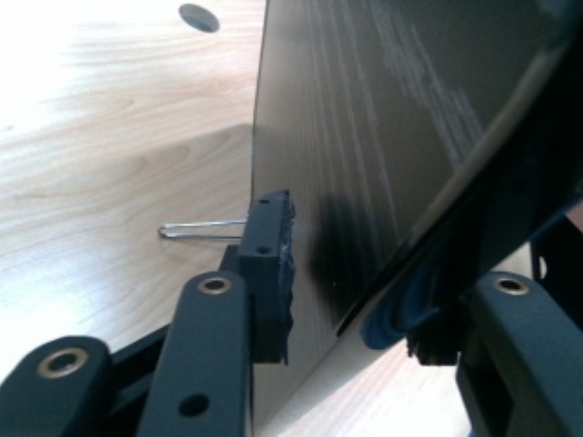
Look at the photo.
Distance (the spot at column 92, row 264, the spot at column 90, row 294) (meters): 0.021
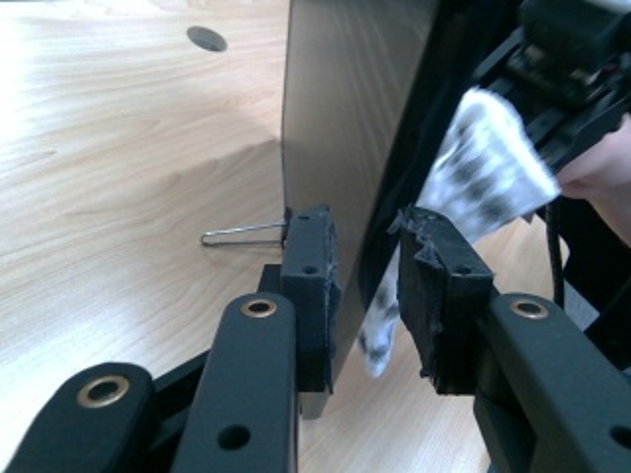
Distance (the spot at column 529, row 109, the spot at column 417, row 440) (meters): 0.246
